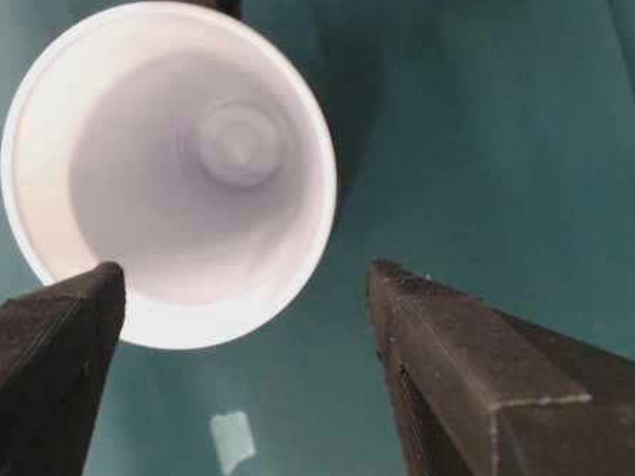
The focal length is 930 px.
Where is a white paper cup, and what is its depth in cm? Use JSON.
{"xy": [168, 153], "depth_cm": 28.1}
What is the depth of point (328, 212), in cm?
20.7
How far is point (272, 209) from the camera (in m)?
0.274
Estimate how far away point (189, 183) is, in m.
0.288
